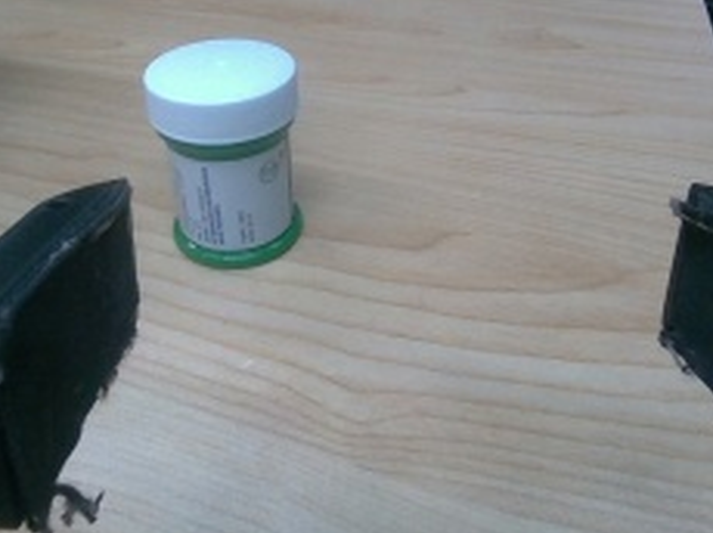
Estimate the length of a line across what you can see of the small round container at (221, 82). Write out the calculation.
Physical size: about 6.4 cm
Edge pixels: (218, 41), (227, 267)
Size in the image = sqrt((227 - 218)^2 + (267 - 41)^2) = 226 px
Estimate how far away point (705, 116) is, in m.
0.26
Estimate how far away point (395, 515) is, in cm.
13.3
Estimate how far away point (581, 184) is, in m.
0.23
